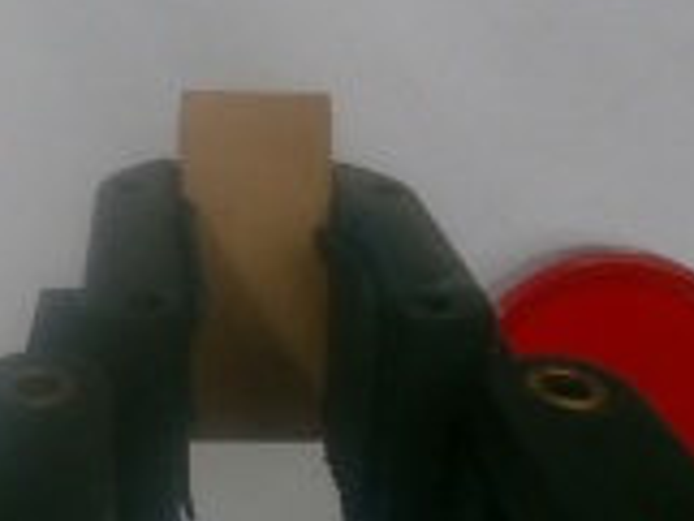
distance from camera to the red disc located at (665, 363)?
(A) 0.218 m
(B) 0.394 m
(A)
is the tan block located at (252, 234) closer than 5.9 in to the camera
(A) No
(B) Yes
(B)
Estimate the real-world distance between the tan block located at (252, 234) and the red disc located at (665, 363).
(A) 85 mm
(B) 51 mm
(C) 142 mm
(C)
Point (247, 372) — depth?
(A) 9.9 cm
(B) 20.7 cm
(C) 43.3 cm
(A)
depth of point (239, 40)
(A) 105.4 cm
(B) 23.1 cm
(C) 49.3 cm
(B)
